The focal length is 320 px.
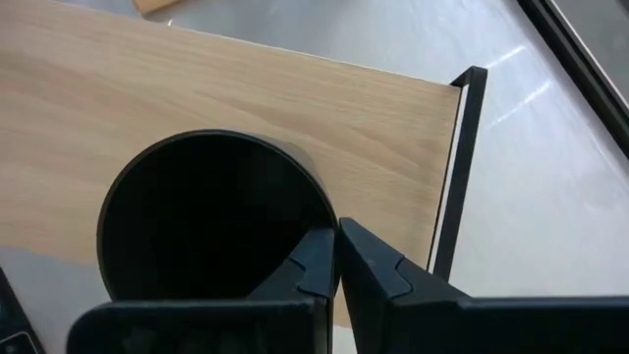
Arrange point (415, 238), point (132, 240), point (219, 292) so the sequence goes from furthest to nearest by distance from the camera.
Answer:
point (415, 238), point (219, 292), point (132, 240)

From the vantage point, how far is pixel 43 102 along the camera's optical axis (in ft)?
0.825

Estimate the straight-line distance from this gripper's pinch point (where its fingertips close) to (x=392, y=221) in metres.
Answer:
0.133

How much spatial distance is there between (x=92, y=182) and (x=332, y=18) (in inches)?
12.75

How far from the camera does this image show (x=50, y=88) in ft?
0.827

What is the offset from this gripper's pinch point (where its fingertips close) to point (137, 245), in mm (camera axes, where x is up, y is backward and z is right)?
(-6, -7, -75)

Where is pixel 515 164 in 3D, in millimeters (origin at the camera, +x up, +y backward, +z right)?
(15, -380, 243)

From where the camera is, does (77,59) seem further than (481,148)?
No

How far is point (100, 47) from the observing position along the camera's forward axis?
0.252 metres

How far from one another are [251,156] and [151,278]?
0.208 ft

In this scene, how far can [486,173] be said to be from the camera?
0.380 m

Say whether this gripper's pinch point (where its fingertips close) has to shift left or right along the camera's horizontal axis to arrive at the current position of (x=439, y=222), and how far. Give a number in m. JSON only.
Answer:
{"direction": "right", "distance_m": 0.078}

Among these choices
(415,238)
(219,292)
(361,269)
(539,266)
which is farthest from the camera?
(539,266)

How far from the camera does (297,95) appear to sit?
24.3cm

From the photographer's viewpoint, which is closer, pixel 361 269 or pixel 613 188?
pixel 361 269

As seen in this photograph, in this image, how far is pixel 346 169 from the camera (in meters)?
0.237

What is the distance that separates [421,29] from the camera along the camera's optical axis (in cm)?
39.9

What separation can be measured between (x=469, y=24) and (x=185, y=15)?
36.0 cm

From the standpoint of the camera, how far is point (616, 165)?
37.5 cm

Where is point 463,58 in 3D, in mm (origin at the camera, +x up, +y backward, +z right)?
(147, -394, 186)

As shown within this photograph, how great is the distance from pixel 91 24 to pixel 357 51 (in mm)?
276

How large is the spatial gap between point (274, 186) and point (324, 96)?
0.383 feet

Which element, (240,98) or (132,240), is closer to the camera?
(132,240)

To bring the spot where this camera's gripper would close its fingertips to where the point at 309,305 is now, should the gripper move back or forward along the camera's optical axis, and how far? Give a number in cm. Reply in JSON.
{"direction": "back", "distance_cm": 7.4}

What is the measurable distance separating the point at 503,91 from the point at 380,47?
160 mm

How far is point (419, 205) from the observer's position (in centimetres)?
23.3

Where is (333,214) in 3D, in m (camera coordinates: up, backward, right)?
(-0.012, -0.099, 0.006)
